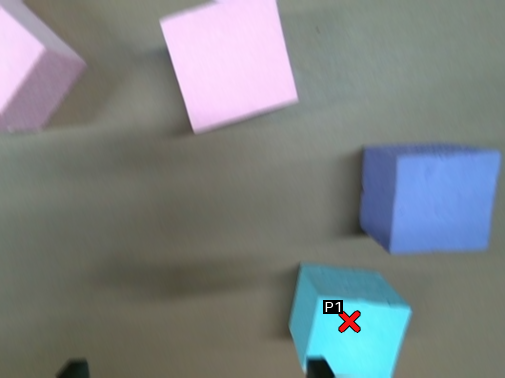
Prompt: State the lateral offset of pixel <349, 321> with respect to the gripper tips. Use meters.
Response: Around 0.094 m right.

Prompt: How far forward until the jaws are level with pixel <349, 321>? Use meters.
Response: Around 0.074 m forward.

